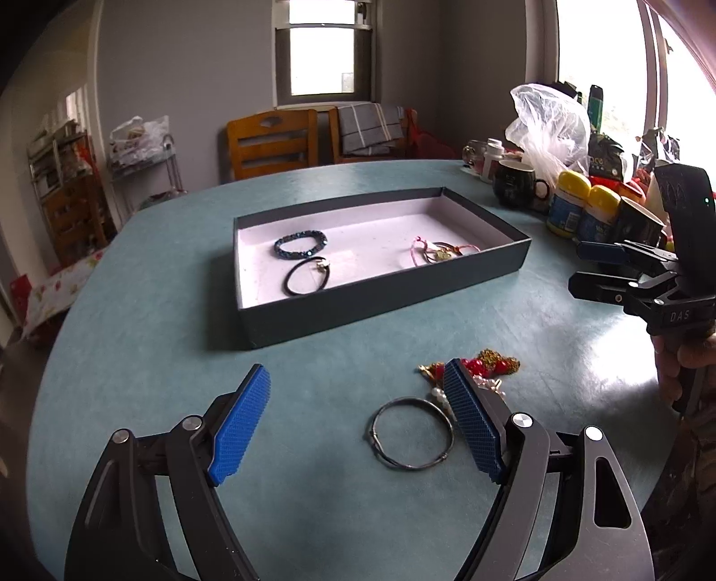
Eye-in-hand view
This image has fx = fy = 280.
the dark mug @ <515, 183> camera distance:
40.1 centimeters
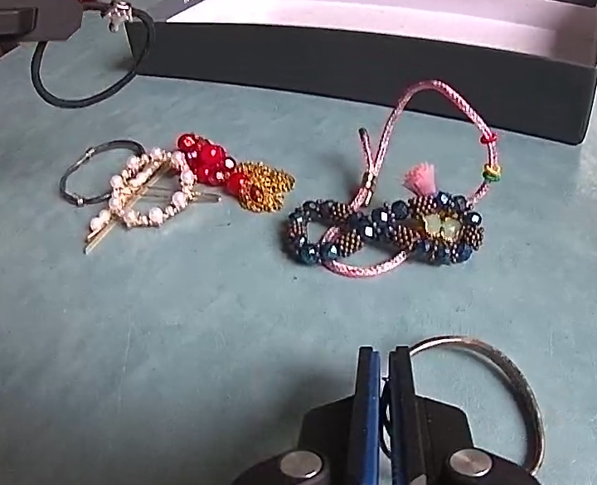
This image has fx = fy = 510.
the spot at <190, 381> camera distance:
15.2 centimeters
